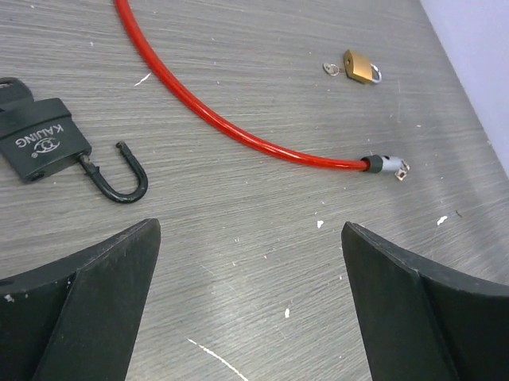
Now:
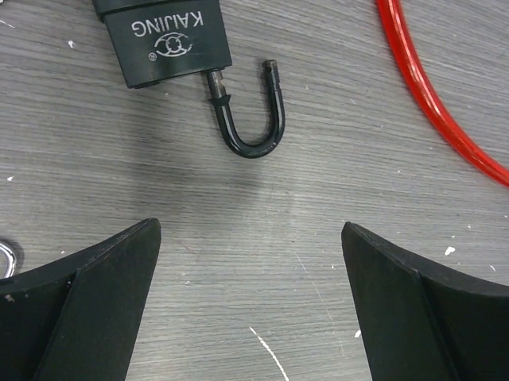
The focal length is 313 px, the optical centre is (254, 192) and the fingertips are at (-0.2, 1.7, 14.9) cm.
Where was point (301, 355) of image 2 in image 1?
[247, 350]
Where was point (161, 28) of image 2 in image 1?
[36, 138]
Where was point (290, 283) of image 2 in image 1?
[205, 288]
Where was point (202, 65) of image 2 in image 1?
[70, 151]
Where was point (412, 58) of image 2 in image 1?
[216, 117]
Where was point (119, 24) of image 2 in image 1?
[7, 144]
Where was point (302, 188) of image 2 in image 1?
[180, 214]
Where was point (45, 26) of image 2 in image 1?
out of view
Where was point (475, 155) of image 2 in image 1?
[296, 157]
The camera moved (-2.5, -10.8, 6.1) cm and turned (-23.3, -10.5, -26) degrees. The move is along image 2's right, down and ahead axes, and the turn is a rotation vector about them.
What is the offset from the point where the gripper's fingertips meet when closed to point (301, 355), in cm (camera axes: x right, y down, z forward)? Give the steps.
Same point in image 1: (247, 350)
Lens distortion: small
Corrected for the turn = (247, 350) rotated by (23.3, 10.5, 26) degrees = (267, 210)
Parallax in y = 210 − 355 = -145 px
Pixels from centre = 210 − 192 = 18 px
Depth = (focal length × move down − pixels from centre × move ahead) ÷ parallax = (313 × (-10.8) − 18 × 6.1) ÷ (-145) = (-3380.4 − 109.8) ÷ (-145) = -3490.2 ÷ (-145) = 24.1 cm
Right of the camera ≈ 3.7 cm
Down from the camera ≈ 12.7 cm
From the fingertips = (right, down, depth) − fingertips = (3.7, 12.7, 24.1) − (-0.2, 1.7, 14.9) = (3.9, 11.0, 9.2) cm
Between the fingers? no
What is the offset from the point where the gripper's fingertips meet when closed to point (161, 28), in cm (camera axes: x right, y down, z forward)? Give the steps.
Same point in image 1: (36, 138)
Lens distortion: small
Corrected for the turn = (36, 138) rotated by (23.3, 10.5, 26) degrees = (152, -90)
Parallax in y = -90 − 28 = -118 px
Pixels from centre = -90 − 192 = -282 px
Depth = (focal length × move down − pixels from centre × move ahead) ÷ parallax = (313 × (-10.8) − (-282) × 6.1) ÷ (-118) = (-3380.4 − (-1720.2)) ÷ (-118) = -1660.2 ÷ (-118) = 14.1 cm
Right of the camera ≈ -4.3 cm
Down from the camera ≈ -7.5 cm
From the fingertips = (right, down, depth) − fingertips = (-4.3, -7.5, 14.1) − (-0.2, 1.7, 14.9) = (-4.1, -9.2, -0.8) cm
Between the fingers? no
